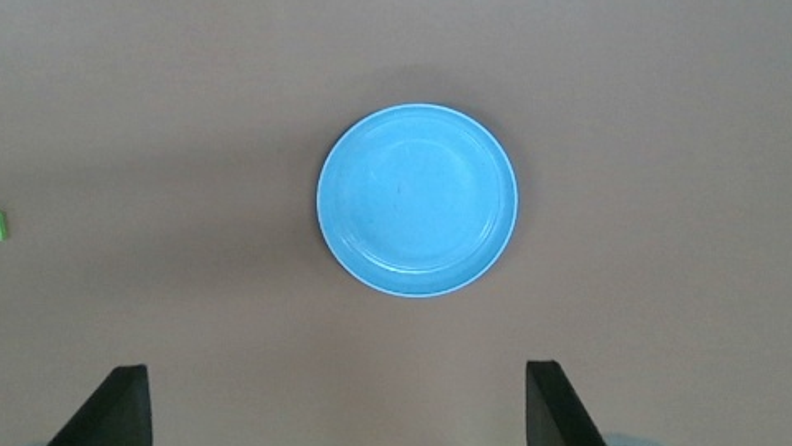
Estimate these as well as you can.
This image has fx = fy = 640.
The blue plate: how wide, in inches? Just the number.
7.8

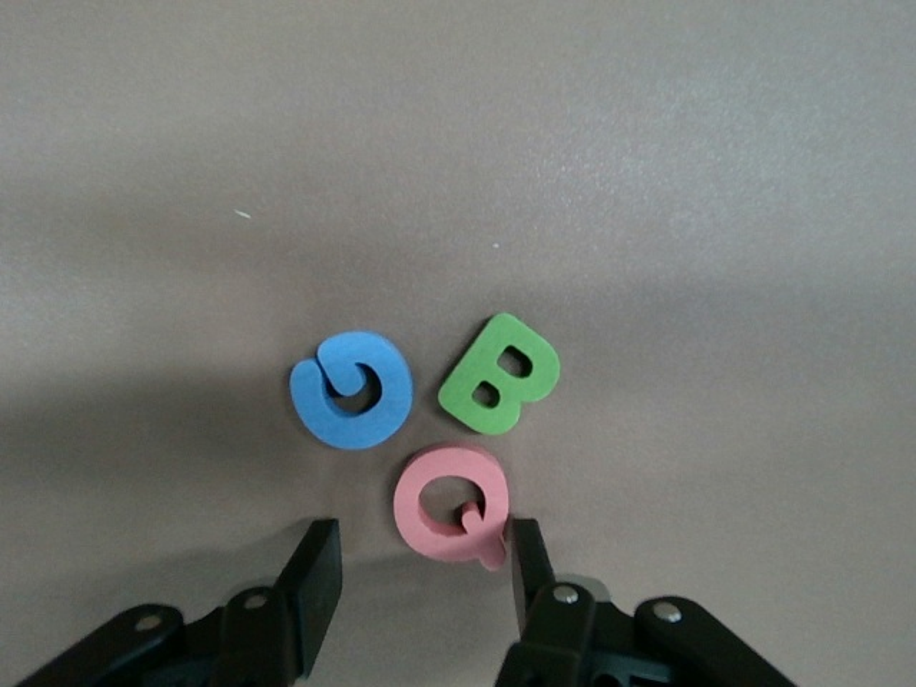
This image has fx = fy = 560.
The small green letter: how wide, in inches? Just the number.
1.2

